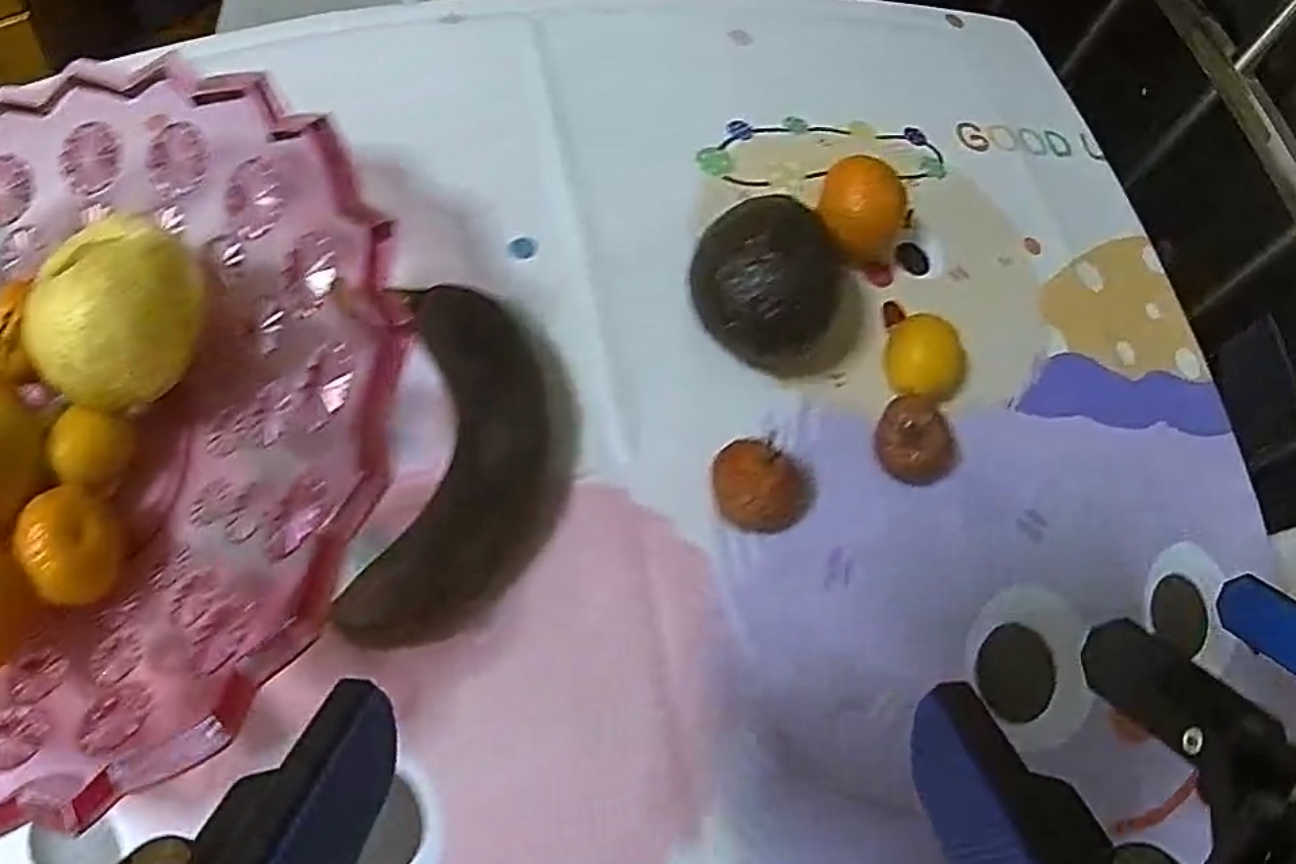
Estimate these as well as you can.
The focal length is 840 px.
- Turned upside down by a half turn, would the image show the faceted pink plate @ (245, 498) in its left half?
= no
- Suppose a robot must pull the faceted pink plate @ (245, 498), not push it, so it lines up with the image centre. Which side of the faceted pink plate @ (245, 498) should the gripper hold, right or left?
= right
